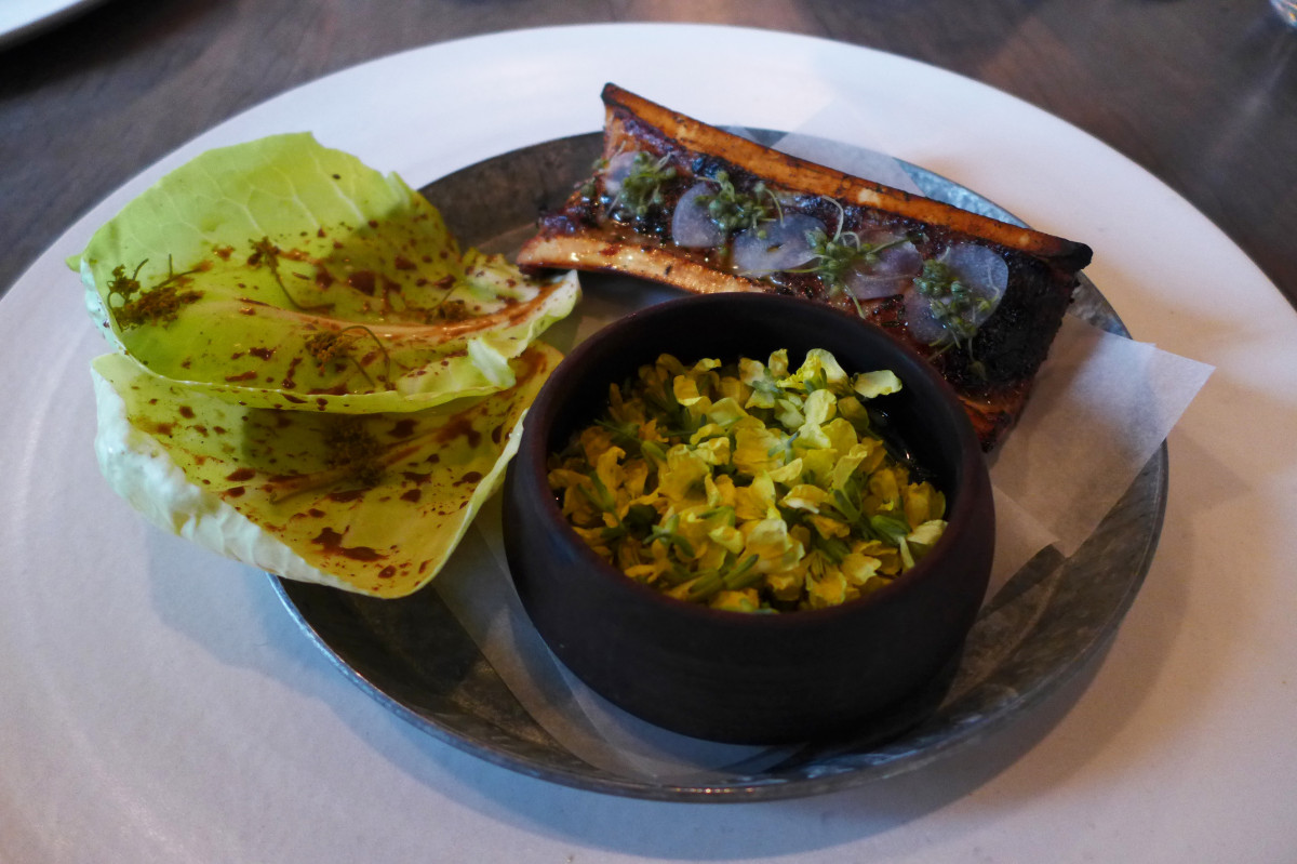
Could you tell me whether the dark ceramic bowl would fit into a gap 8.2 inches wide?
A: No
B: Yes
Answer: B: Yes
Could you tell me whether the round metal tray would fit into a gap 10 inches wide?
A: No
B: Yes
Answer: B: Yes
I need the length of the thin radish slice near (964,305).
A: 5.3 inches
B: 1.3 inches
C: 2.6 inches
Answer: B: 1.3 inches
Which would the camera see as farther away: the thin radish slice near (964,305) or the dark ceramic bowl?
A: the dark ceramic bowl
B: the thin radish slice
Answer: B: the thin radish slice
